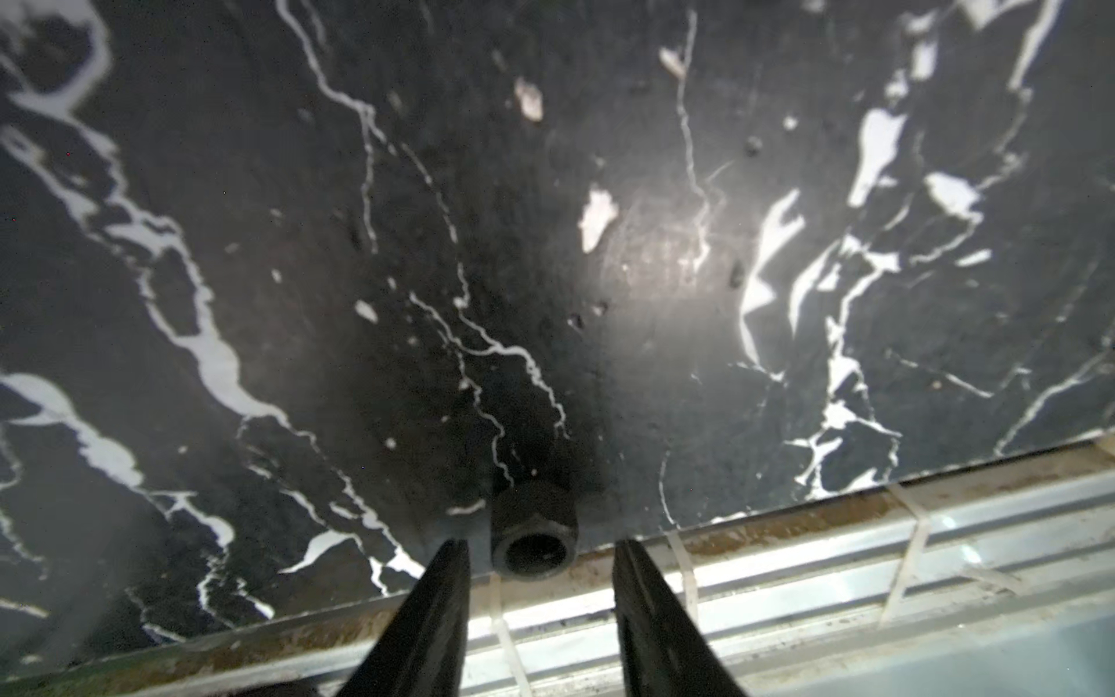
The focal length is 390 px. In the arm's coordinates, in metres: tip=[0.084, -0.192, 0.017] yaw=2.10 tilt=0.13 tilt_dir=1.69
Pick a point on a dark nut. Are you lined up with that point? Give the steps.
Dark nut: at (534, 531)
Where the gripper would land: (545, 551)
Error right in the picture ≈ -0.002 m
Error up in the picture ≈ 0.010 m
Picture right, in the arm's axes = (cos(yaw), sin(yaw)) = (cos(2.10), sin(2.10)) = (-0.505, 0.863)
Picture up, in the arm's axes = (-sin(yaw), cos(yaw)) = (-0.863, -0.505)
Move = error right * picture right + error up * picture up = -0.002 * (-0.505, 0.863) + 0.010 * (-0.863, -0.505) = (-0.008, -0.007) m
Goal = tip + move = (0.084, -0.192) + (-0.008, -0.007) = (0.076, -0.199) m
Distance to move = sqrt((-0.008)^2 + (-0.007)^2) = 0.011 m
Lined up (within 0.02 m)? 0.011 < 0.02, so yes
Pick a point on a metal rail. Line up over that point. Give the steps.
Metal rail: at (844, 543)
Where the gripper would land: (545, 551)
Error right in the picture ≈ 0.097 m
Error up in the picture ≈ -0.023 m (as if seen from straight overhead; perspective puts the point's pixel above the landing spot)
Picture right, in the arm's axes = (cos(yaw), sin(yaw)) = (cos(2.10), sin(2.10)) = (-0.505, 0.863)
Picture up, in the arm's axes = (-sin(yaw), cos(yaw)) = (-0.863, -0.505)
Move = error right * picture right + error up * picture up = 0.097 * (-0.505, 0.863) + (-0.023) * (-0.863, -0.505) = (-0.029, 0.095) m
Goal = tip + move = (0.084, -0.192) + (-0.029, 0.095) = (0.055, -0.097) m
Distance to move = sqrt((-0.029)^2 + 0.095^2) = 0.099 m
Lined up to begin with (within 0.02 m)? 0.099 >= 0.02, so no
